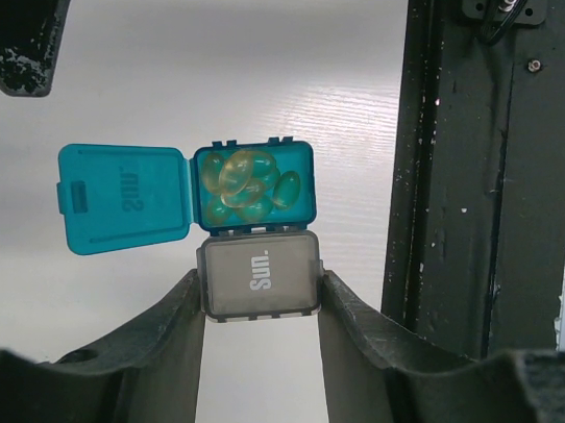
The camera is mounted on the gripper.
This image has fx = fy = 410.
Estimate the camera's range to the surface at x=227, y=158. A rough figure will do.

That's 5 inches.

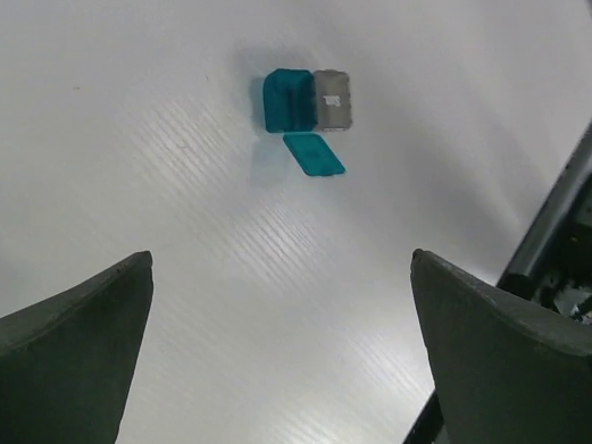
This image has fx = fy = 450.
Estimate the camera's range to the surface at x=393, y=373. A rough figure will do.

That's 14 inches.

